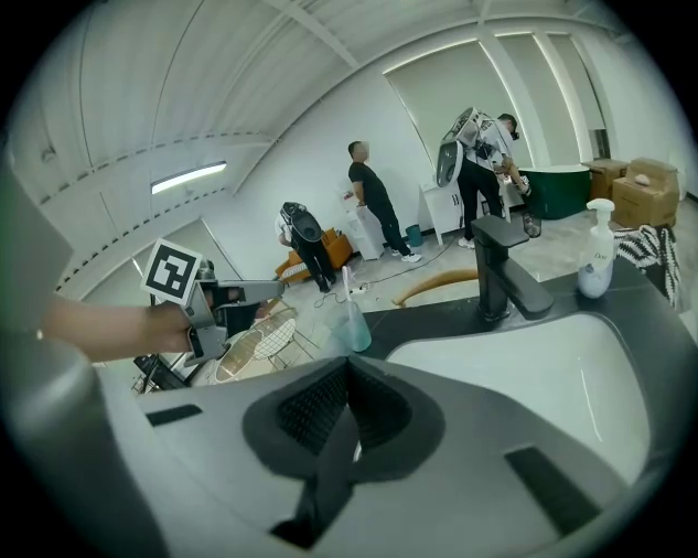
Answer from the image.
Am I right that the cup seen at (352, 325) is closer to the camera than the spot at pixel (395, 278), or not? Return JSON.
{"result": true}

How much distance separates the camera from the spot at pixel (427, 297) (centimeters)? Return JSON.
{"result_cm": 140.9}

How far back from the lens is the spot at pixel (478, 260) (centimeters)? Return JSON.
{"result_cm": 23.5}

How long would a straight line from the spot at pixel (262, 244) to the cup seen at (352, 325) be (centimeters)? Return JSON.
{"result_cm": 435.4}

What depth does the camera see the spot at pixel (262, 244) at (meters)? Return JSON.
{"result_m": 3.944}

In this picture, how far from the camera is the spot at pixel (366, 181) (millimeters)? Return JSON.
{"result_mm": 1792}

